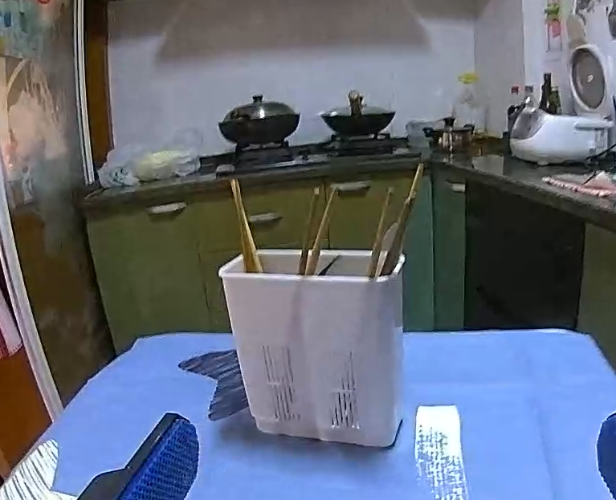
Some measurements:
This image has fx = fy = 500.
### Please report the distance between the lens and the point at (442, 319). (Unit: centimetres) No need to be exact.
189

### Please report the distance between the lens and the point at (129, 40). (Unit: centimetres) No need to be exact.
203

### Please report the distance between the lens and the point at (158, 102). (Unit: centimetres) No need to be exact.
211

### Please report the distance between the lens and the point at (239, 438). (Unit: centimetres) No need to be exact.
44

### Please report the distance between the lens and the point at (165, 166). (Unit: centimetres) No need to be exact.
189

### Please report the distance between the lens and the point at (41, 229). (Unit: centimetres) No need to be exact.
134

